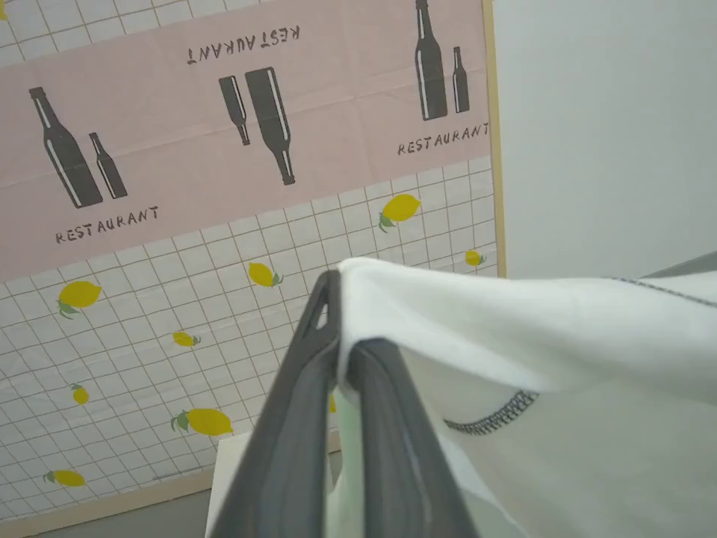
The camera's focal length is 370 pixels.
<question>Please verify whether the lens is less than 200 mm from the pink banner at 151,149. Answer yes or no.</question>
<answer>no</answer>
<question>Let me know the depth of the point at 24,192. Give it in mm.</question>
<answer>516</answer>
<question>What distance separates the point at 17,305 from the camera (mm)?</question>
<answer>579</answer>
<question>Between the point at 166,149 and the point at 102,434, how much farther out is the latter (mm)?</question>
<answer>173</answer>
